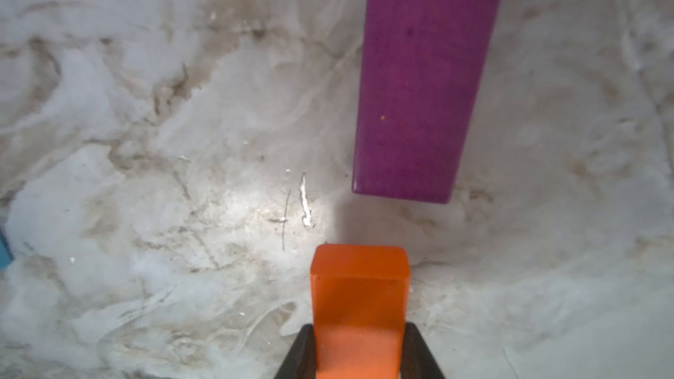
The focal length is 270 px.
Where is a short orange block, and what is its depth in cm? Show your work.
Pixel: (361, 277)
Opposite edges: (313, 327), (404, 330)
Apparent span = sqrt((404 - 313)^2 + (330 - 327)^2) = 91 px
Real span ≈ 2.8 cm
Distance = focal length * real span / apparent span = 270 * 2.8 / 91 = 8.3 cm
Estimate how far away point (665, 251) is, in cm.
9.3
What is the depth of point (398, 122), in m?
0.07
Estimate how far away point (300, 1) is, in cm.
7.2
